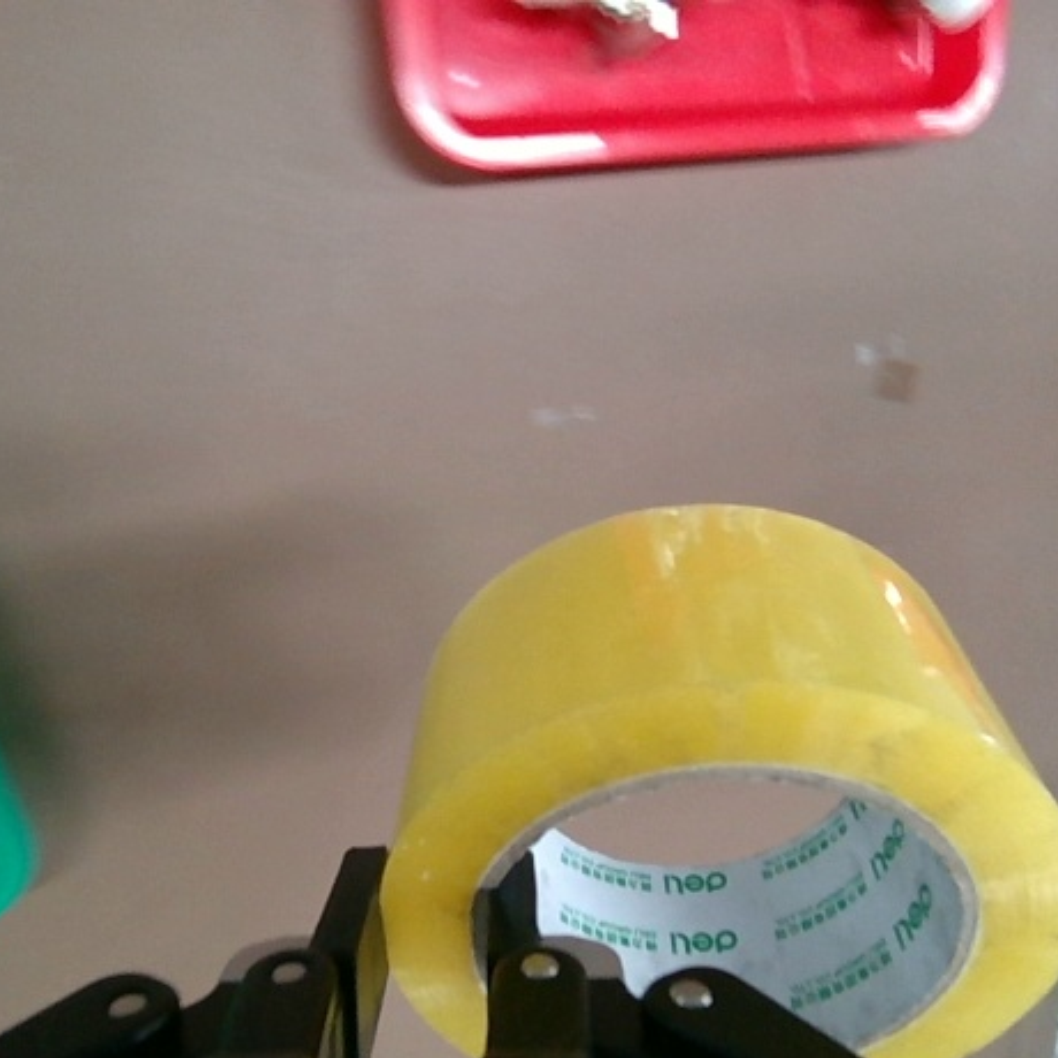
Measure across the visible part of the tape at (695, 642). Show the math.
True span: about 9.0 cm
Opposite edges: (411, 767), (1056, 808)
Span in the image = sqrt((1056 - 411)^2 + (808 - 767)^2) = 646 px
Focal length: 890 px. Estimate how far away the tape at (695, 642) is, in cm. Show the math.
Distance from the camera = focal length * true span / span in the image = 890 * 9.0 / 646 = 12.4 cm
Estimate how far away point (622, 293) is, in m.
0.46
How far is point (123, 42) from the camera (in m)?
0.35
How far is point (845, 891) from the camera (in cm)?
16.8
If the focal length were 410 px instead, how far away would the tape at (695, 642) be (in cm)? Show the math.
Distance from the camera = focal length * true span / span in the image = 410 * 9.0 / 646 = 5.7 cm
